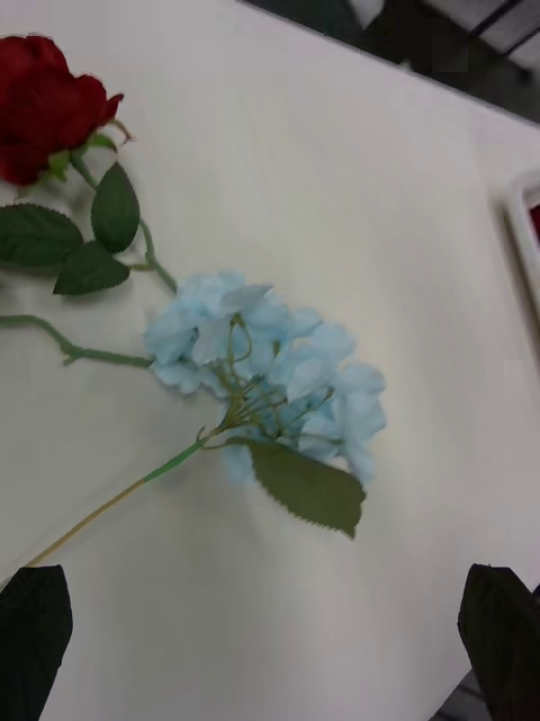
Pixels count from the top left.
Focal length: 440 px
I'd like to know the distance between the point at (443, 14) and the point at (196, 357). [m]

Just about 3.239 m.

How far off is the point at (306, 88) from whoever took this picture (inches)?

Looks like 19.0 in.

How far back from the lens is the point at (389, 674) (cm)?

I'd estimate 38.9 cm.

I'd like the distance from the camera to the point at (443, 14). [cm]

It's about 255.1 cm away.

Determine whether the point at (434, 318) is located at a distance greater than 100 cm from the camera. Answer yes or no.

No.

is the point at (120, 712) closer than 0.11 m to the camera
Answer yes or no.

No.

